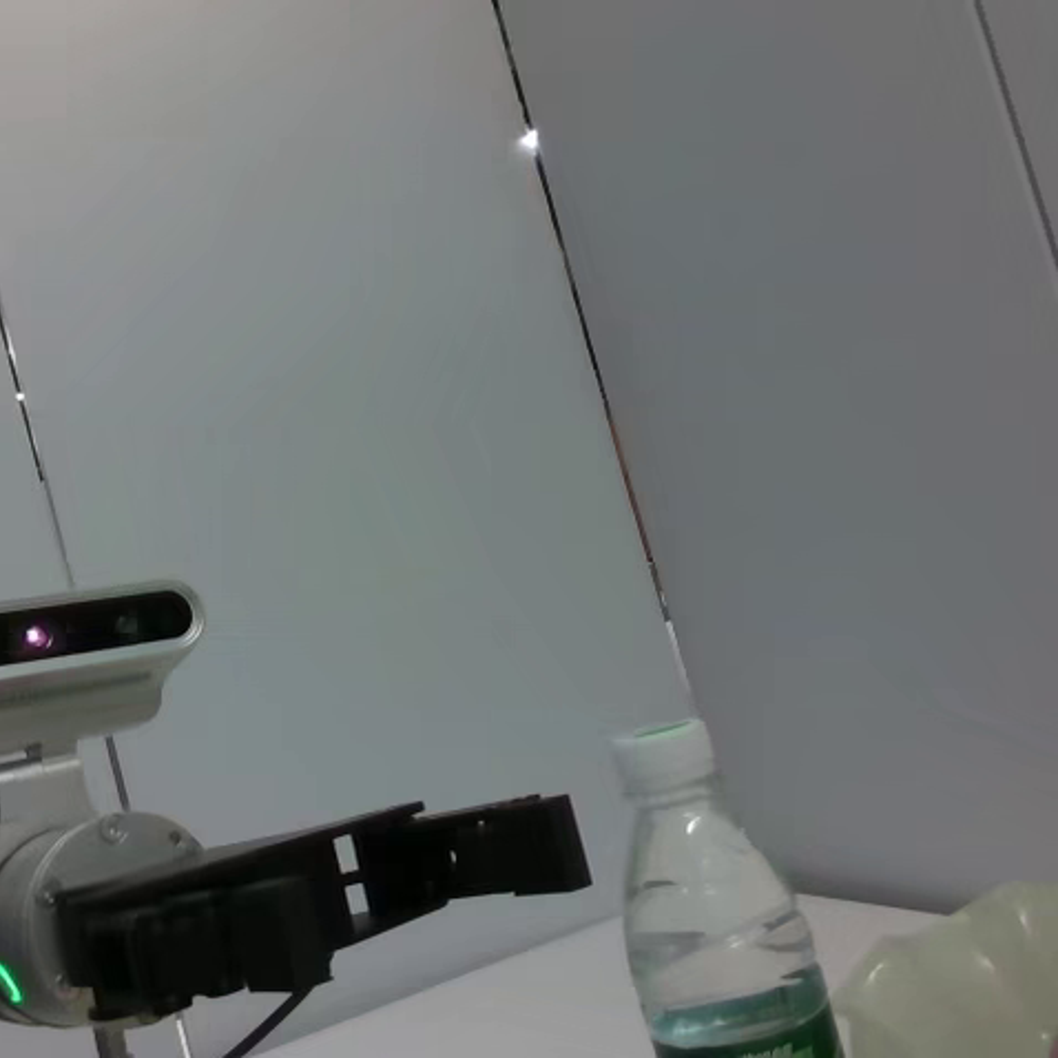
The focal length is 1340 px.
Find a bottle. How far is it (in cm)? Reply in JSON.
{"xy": [716, 913], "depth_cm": 42.8}
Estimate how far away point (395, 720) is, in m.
0.900
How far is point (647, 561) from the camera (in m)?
0.972
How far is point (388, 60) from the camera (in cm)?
96.3
